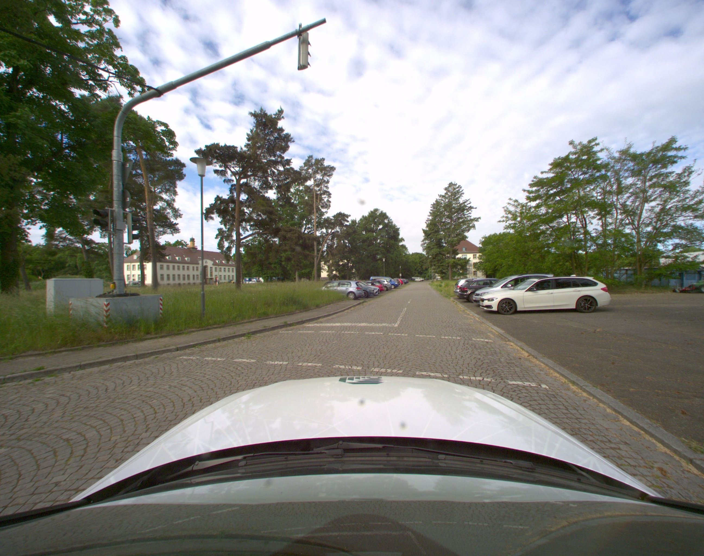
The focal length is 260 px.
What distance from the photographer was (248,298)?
10.8 meters

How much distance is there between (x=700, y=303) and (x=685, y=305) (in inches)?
46.4

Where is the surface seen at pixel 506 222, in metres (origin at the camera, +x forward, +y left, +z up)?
(18.91, -10.76, 3.85)

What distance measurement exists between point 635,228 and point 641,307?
12.0 m

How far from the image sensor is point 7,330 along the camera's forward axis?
19.4ft

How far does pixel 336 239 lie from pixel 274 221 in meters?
48.0

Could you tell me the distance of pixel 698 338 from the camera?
19.1 feet

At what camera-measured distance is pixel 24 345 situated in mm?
5644

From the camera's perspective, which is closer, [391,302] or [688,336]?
[688,336]

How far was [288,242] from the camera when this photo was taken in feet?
65.7

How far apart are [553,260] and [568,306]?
7.92 m

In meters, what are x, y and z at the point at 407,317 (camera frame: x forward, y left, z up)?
(10.47, -2.02, -1.62)

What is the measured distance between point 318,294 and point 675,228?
21444mm

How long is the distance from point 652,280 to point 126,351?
31342 mm

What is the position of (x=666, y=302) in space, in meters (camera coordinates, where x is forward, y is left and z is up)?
(11.90, -14.00, -1.17)

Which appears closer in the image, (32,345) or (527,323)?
(32,345)

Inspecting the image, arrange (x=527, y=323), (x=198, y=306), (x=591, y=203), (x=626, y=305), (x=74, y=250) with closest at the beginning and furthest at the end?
(x=527, y=323) → (x=198, y=306) → (x=626, y=305) → (x=591, y=203) → (x=74, y=250)

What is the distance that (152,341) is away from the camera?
6.92 m

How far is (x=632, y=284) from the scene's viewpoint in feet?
62.6

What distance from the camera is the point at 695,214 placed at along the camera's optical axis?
15616mm

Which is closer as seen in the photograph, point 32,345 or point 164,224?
point 32,345

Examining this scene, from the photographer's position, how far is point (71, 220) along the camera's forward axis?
15.8 metres

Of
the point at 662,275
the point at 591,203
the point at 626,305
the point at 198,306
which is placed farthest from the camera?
the point at 662,275
